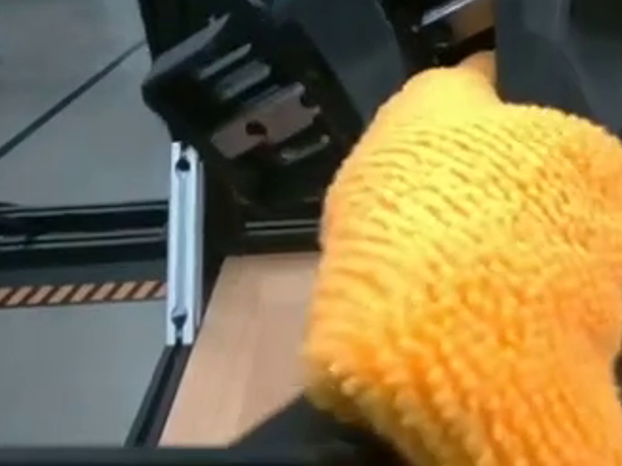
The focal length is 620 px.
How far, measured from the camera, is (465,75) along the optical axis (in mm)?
99

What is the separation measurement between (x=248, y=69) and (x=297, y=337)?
0.991 feet

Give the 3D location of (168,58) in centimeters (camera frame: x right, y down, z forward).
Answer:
(-3.7, -4.6, 17.2)

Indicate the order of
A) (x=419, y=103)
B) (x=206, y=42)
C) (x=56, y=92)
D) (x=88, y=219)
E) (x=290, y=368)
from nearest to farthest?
(x=419, y=103) < (x=206, y=42) < (x=290, y=368) < (x=88, y=219) < (x=56, y=92)

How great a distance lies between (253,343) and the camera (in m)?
0.45

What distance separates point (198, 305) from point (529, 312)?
1.395ft

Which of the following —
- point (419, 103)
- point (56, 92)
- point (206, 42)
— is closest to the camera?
point (419, 103)

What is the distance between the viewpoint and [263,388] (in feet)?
1.35

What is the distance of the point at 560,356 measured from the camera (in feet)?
0.20

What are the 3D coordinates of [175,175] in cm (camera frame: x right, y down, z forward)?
(-9.7, -4.3, 48.7)

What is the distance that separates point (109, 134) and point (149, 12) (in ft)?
8.69

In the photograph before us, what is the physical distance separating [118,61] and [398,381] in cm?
409.8

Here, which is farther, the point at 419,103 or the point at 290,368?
the point at 290,368

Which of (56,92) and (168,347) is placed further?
(56,92)

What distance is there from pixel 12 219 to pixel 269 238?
0.23 metres

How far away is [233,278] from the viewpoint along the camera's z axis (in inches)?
20.50

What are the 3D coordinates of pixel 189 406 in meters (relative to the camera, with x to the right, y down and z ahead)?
(-0.073, 0.108, 0.409)

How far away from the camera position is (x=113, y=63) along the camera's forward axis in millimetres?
3816

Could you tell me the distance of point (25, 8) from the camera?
4.87m

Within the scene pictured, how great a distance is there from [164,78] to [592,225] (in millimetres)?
130

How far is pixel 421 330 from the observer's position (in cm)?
6.1

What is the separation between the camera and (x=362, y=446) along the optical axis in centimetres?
6.0

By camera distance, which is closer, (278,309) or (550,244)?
(550,244)
